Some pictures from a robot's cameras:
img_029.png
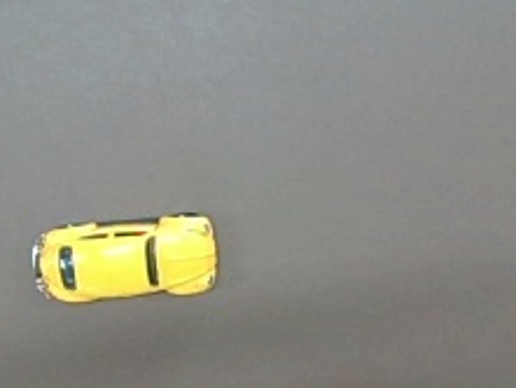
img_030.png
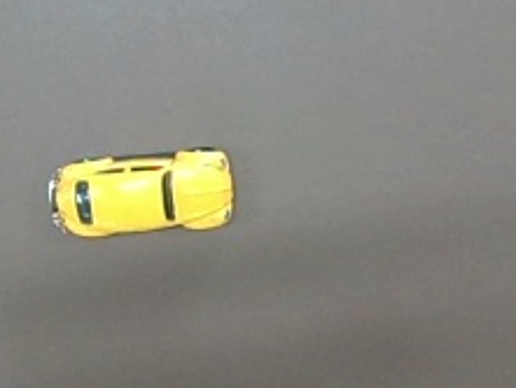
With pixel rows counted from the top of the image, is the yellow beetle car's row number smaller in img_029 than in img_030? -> No.
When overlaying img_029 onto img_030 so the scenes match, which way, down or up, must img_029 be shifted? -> Up.
